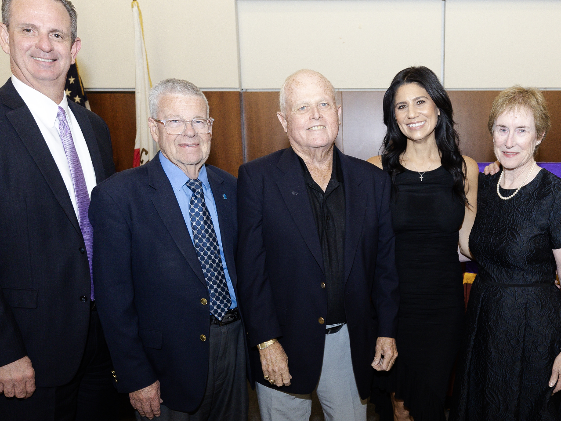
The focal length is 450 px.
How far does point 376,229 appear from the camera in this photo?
190 cm

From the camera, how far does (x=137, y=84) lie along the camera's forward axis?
14.4 feet

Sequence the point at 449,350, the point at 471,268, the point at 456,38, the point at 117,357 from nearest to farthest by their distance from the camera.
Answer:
the point at 117,357, the point at 449,350, the point at 471,268, the point at 456,38

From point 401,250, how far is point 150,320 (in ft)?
3.84

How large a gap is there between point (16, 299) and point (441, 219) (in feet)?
5.90

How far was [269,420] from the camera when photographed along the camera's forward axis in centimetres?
192

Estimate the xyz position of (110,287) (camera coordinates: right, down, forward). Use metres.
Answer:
(-0.63, 0.29, 1.74)

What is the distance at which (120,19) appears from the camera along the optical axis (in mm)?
4600

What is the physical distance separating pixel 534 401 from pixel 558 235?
0.71 metres

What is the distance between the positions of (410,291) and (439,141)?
2.63ft

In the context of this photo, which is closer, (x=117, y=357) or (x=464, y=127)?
(x=117, y=357)

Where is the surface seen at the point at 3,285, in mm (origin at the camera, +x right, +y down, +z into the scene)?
(-1005, 277, 1753)

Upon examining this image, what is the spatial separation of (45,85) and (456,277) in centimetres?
199

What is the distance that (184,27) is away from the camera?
4.53 m

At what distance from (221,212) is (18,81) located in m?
0.94

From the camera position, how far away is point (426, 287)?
82.2 inches

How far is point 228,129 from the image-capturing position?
4.72 meters

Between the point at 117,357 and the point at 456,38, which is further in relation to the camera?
the point at 456,38

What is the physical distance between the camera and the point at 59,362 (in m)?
1.81

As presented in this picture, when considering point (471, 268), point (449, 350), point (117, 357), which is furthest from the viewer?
point (471, 268)

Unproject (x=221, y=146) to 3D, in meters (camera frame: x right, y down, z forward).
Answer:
(-0.60, -0.67, 4.77)

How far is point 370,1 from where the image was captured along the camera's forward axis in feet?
14.7
